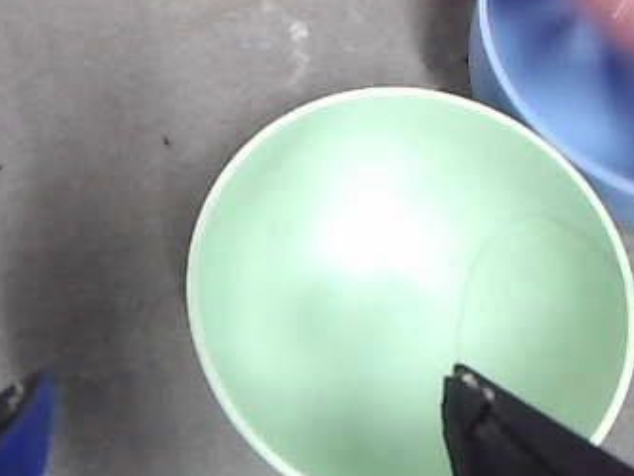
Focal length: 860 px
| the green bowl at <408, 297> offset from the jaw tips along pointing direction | 21.0cm |
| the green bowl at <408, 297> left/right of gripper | Right |
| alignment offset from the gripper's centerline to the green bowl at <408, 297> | Right: 6.5cm, down: 8.3cm |
